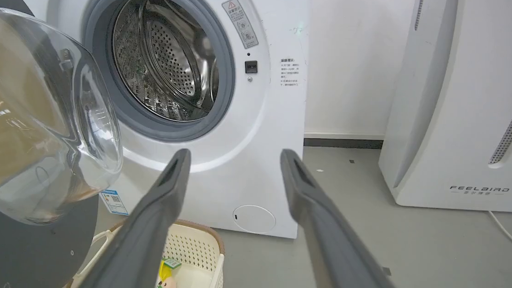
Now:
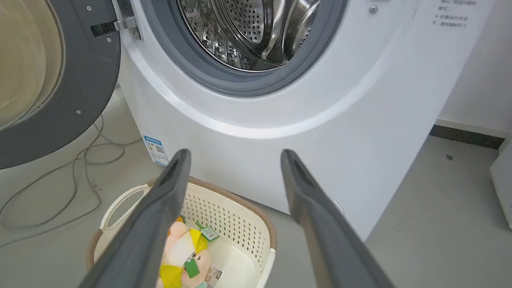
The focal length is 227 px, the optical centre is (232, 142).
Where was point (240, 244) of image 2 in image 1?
[200, 266]
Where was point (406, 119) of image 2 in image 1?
[287, 141]
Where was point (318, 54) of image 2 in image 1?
[226, 107]
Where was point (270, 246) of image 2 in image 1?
[219, 253]
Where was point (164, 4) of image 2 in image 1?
[109, 80]
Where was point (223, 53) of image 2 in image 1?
[164, 107]
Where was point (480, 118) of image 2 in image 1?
[365, 129]
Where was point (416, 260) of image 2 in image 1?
hidden
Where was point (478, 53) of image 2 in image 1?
[348, 84]
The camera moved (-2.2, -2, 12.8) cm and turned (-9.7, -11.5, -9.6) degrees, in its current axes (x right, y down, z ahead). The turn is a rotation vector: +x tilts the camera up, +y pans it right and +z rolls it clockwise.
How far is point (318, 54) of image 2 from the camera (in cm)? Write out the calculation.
Match in image 1: (226, 107)
Lens distortion: small
Corrected for the turn = (226, 107) rotated by (9.7, 11.5, 9.6) degrees = (282, 69)
Disparity in x = 282 - 318 = -36 px
Pixels from centre = 282 - 232 = 50 px
Depth = (focal length * move right - pixels from centre * move ahead) / disparity = (227 * (-2.2) - 50 * 12.8) / (-36) = (-499.4 - 640) / (-36) = -1139.4 / (-36) = 31.7 cm
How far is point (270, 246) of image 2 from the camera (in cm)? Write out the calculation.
Match in image 1: (219, 253)
Lens distortion: small
Corrected for the turn = (219, 253) rotated by (9.7, 11.5, 9.6) degrees = (250, 209)
Disparity in y = 209 - 246 = -37 px
Pixels from centre = 209 - 142 = 67 px
Depth = (focal length * move down - pixels from centre * move ahead) / disparity = (227 * (-2) - 67 * 12.8) / (-37) = (-454 - 857.6) / (-37) = -1311.6 / (-37) = 35.4 cm
